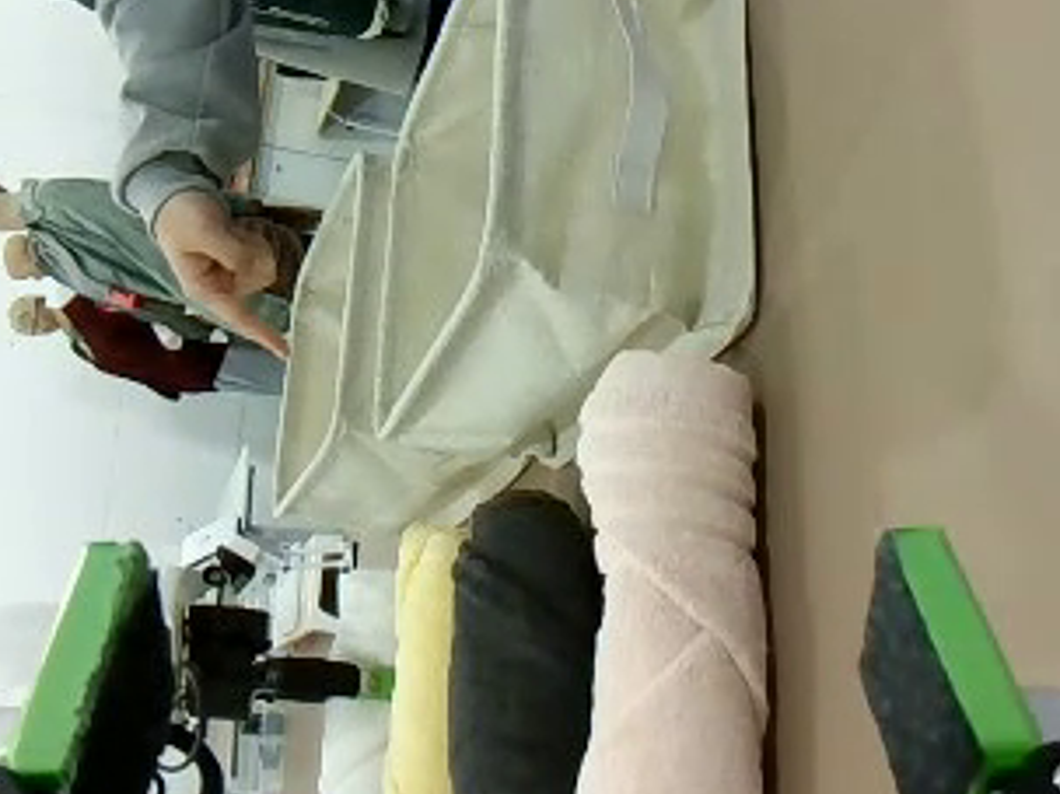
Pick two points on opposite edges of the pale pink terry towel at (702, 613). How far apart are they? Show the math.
Real span ≈ 6.6 cm
Opposite edges: (603, 613), (764, 613)
Span in pixels = 764 − 603 = 161 px
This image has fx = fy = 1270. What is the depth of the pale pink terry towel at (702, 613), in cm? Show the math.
Distance from the camera = focal length × real span ÷ span in pixels = 1270 × 6.6 ÷ 161 = 52.1 cm
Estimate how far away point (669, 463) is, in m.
0.52
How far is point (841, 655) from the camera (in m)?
0.46
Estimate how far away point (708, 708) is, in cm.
47.0
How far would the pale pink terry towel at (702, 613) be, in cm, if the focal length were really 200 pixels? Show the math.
Distance from the camera = focal length × real span ÷ span in pixels = 200 × 6.6 ÷ 161 = 8.2 cm
